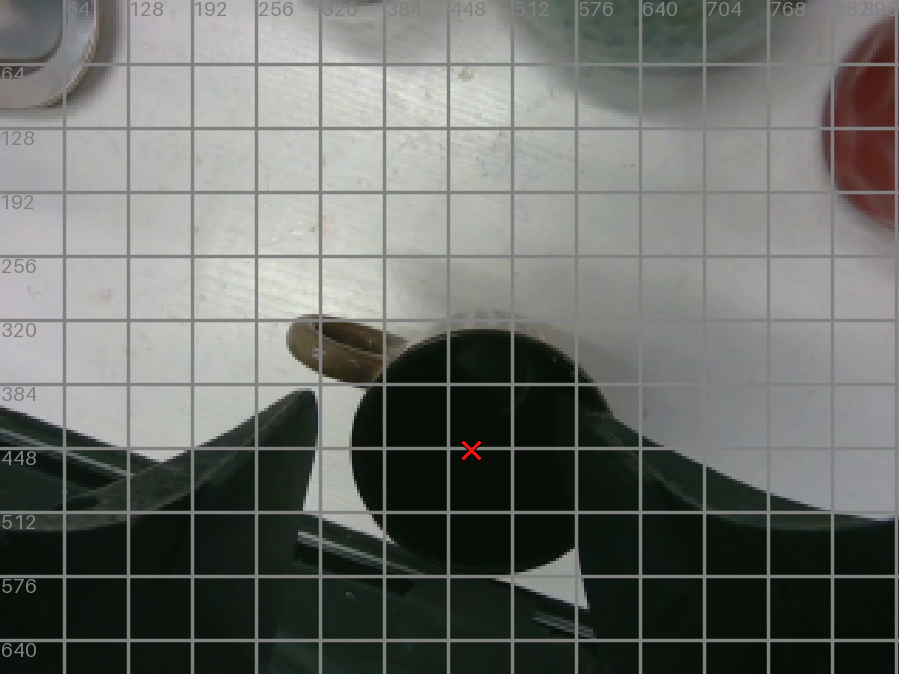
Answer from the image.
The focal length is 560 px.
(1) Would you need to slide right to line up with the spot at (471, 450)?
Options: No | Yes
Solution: Yes
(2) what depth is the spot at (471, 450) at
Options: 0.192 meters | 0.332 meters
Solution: 0.192 meters
